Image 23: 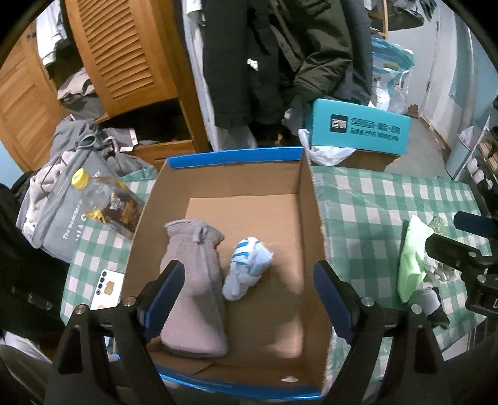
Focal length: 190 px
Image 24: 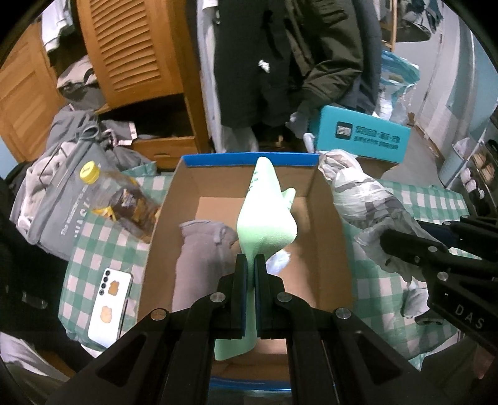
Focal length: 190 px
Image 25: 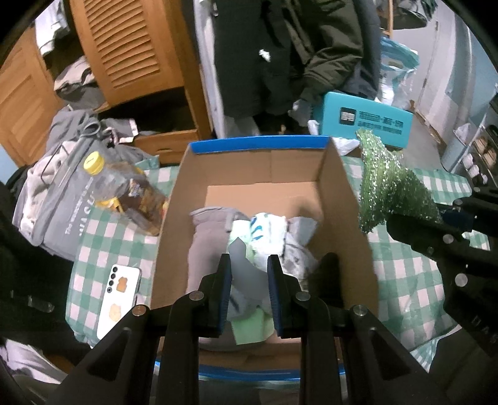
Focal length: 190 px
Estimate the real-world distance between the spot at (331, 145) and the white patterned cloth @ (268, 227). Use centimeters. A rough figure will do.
16 cm.
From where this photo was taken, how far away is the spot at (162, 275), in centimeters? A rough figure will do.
19 cm.
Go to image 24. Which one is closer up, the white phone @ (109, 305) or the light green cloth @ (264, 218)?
The light green cloth.
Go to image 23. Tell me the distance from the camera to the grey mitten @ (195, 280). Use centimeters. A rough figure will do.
24 cm.
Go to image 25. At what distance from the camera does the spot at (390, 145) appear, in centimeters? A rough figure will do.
48 cm.
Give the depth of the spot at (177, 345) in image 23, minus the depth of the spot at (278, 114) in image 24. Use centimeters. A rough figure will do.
-32 cm.
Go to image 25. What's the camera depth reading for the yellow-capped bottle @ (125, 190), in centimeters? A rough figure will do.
22 cm.
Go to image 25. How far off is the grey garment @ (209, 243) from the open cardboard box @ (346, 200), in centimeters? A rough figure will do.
19 cm.
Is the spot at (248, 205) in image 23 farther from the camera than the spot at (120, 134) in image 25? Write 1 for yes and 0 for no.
0
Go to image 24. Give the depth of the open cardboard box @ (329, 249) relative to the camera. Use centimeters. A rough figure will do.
23 cm.
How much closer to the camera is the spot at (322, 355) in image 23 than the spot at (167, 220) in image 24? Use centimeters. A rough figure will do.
12 cm.
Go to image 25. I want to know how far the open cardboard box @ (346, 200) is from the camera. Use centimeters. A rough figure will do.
22 cm.
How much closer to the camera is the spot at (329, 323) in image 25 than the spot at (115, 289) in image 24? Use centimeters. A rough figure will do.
21 cm.
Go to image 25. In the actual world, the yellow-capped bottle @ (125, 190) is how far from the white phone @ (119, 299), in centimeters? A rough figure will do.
20 cm.
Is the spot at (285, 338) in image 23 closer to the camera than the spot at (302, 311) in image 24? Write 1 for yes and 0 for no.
0
